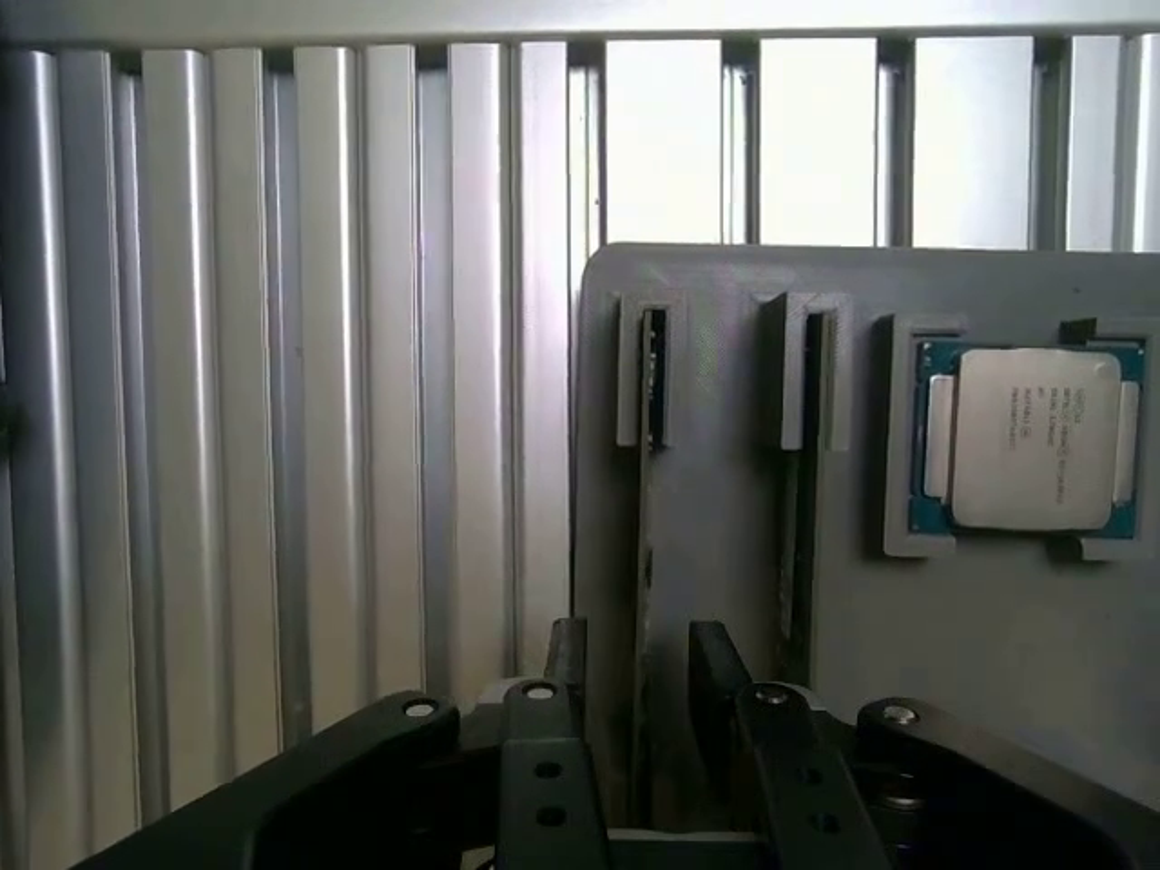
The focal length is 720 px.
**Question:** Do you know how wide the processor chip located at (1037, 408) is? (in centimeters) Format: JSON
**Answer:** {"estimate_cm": 4}

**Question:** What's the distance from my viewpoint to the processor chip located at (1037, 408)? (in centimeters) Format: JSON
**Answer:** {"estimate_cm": 16}

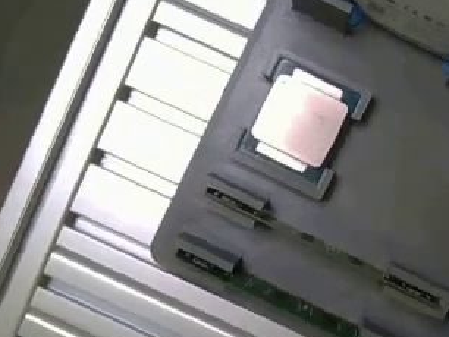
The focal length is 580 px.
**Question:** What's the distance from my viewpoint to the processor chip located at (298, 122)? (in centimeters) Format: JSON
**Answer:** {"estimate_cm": 31}

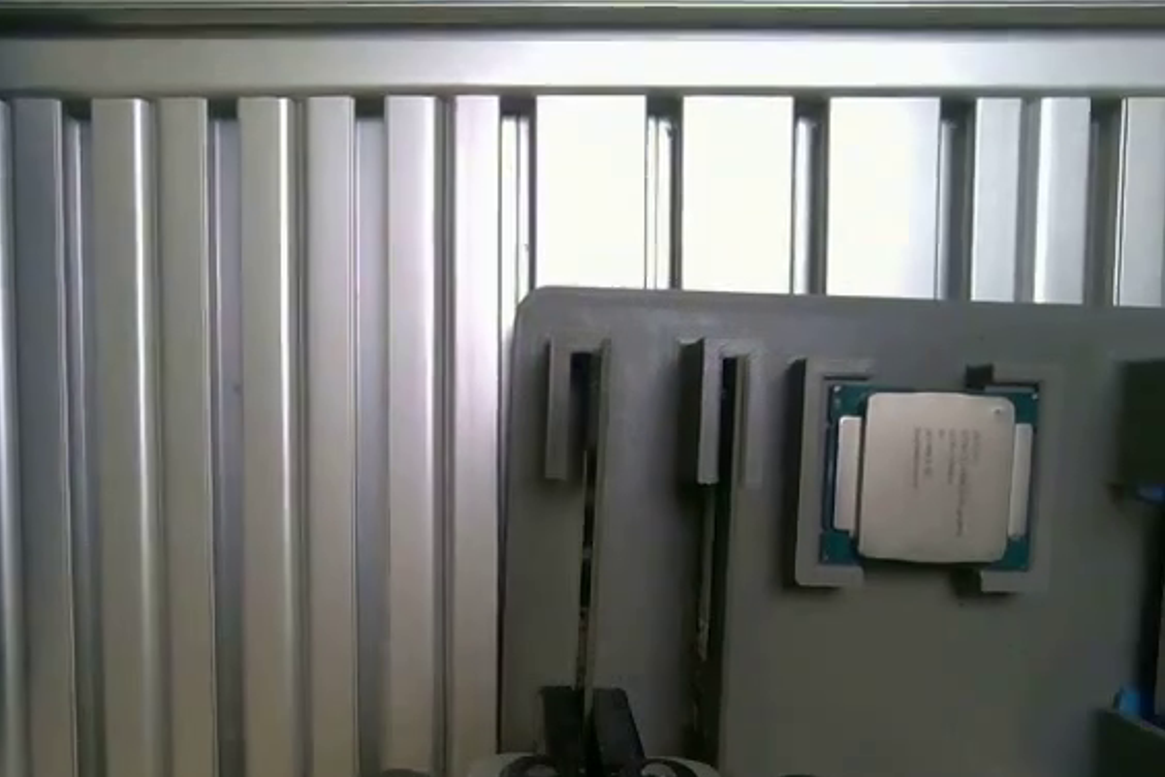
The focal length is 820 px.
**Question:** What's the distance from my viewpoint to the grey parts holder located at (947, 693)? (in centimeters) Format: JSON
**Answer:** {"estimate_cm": 22}

